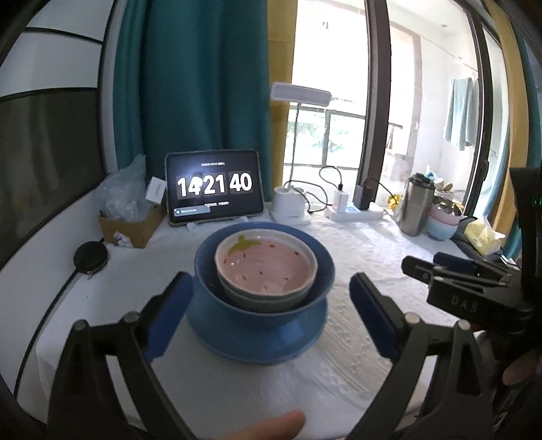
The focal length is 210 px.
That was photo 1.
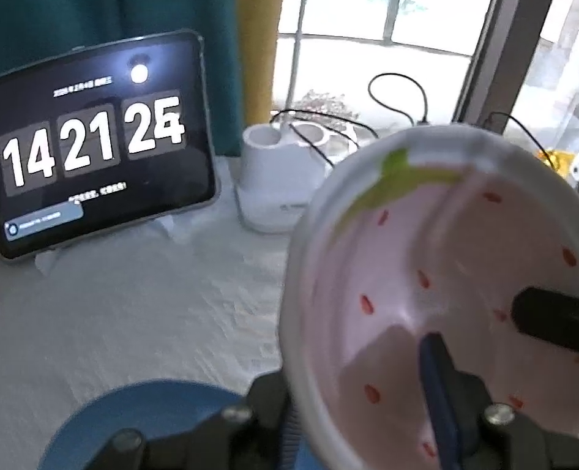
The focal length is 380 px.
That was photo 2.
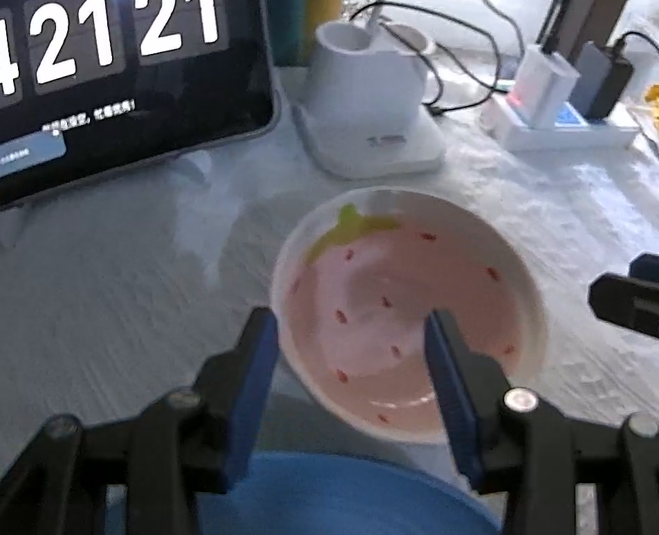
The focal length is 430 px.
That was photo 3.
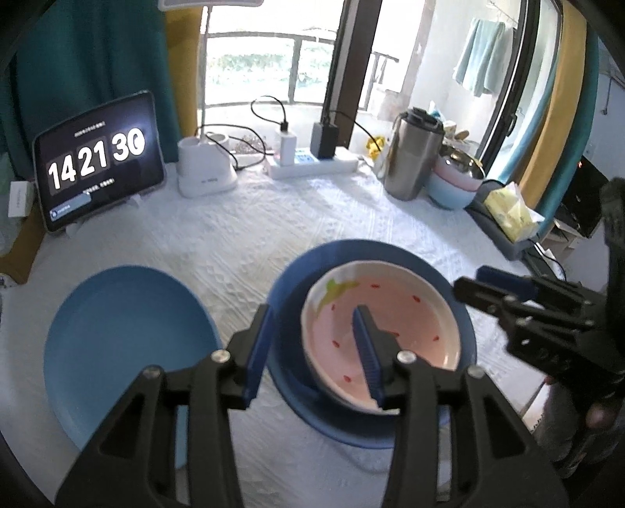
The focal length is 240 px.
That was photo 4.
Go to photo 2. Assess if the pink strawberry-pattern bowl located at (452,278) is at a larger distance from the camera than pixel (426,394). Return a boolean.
true
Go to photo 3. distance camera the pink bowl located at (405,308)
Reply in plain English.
The range from the camera to the pink bowl located at (405,308) is 225 millimeters.
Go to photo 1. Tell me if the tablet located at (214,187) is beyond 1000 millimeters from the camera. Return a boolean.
false
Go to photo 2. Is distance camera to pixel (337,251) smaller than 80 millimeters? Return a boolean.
false
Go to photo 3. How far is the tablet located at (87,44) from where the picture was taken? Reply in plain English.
The tablet located at (87,44) sits 193 millimeters from the camera.
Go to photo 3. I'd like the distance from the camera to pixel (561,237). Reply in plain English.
The camera sees pixel (561,237) at a depth of 277 millimeters.
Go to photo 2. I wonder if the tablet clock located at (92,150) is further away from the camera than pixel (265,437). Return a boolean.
true
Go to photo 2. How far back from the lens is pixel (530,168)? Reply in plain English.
Relative to the camera, pixel (530,168) sits at a depth of 112 millimeters.
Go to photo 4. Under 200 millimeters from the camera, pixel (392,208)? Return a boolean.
false
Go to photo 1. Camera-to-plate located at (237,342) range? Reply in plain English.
The depth of the plate located at (237,342) is 220 millimeters.
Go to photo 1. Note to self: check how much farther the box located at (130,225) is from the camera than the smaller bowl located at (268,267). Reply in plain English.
Relative to the smaller bowl located at (268,267), the box located at (130,225) is further back by 87 millimeters.
